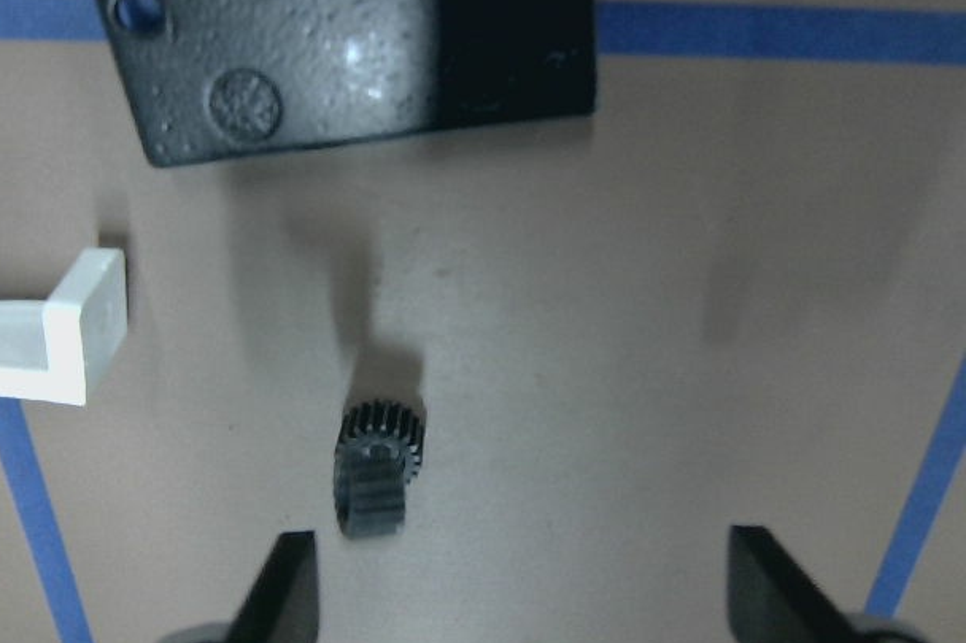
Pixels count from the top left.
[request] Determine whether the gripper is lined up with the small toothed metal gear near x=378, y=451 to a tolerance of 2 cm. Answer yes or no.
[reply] No
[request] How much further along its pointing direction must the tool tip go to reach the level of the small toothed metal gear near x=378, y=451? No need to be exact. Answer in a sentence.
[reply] The approach-axis offset between the TCP and the small toothed metal gear near x=378, y=451 is 2 cm.
